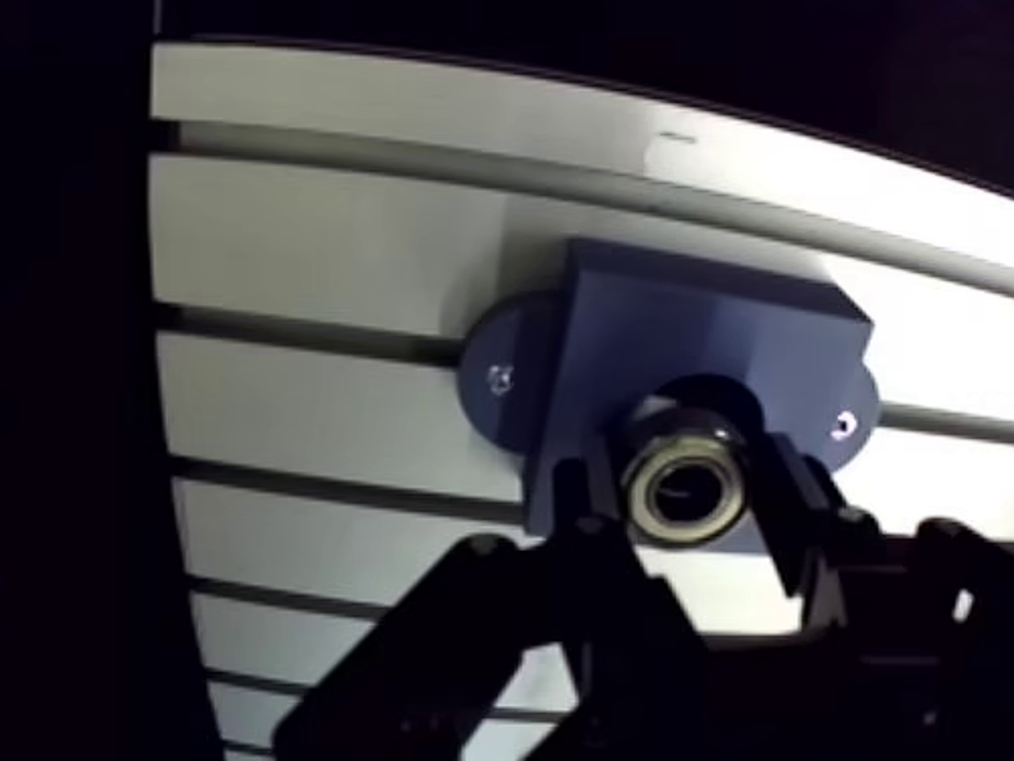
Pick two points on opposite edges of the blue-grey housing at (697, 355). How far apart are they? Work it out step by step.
Actual size ≈ 10.4 cm
Endpoints: (461, 408), (866, 319)
Size in the image = √((866 − 461)² + (408 − 319)²) = 415 px
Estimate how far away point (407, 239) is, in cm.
18.8
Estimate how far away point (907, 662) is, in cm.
8.8
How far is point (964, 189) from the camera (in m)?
0.19
